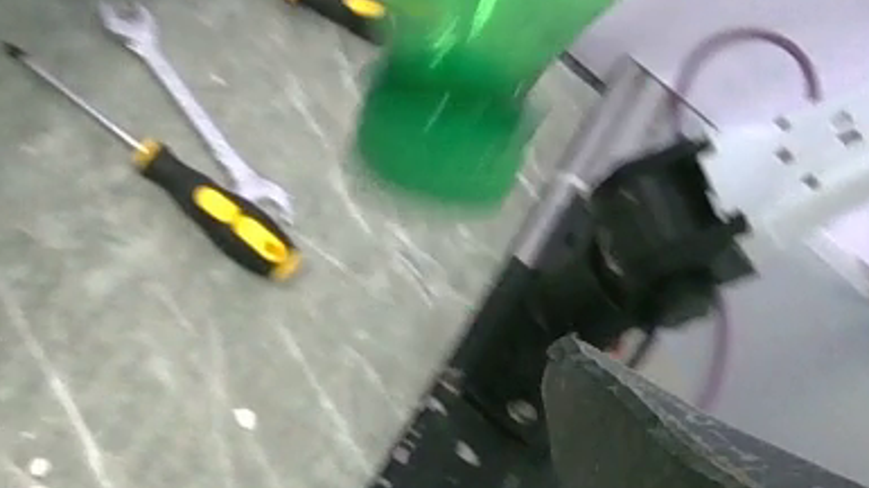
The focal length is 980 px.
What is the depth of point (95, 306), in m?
0.491
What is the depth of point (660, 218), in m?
0.507
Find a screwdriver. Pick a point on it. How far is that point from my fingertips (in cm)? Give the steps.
Where the fingertips would meet: at (259, 353), depth ≈ 14.9 cm
Screwdriver: at (226, 215), depth ≈ 52.1 cm
Forward = object depth - fingertip depth = 52.1 - 14.9 = 37.2 cm
Right of the fingertips ≈ -3.3 cm
Down from the fingertips ≈ -3.0 cm
Total distance = √(forward² + right² + down²) = √(37.2² + (-3.3)² + (-3.0)²) = 37.5 cm
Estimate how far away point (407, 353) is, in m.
0.560
